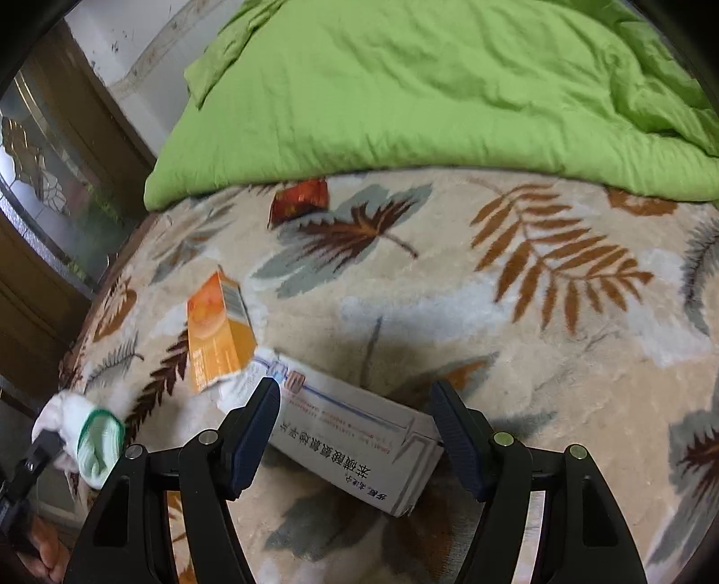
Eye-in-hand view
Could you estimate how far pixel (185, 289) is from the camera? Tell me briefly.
The distance between the lens and pixel (185, 289) is 26.1 cm.
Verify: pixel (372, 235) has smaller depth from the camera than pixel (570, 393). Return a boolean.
false
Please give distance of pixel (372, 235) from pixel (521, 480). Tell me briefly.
Pixel (521, 480) lies at a distance from pixel (372, 235) of about 20.0 cm.
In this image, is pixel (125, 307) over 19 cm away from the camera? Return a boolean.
true
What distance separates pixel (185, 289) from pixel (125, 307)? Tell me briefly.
From pixel (185, 289) to pixel (125, 307) it is 18.9 cm.
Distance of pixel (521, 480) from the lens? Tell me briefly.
From the viewpoint of this photo, pixel (521, 480) is 5.2 cm away.
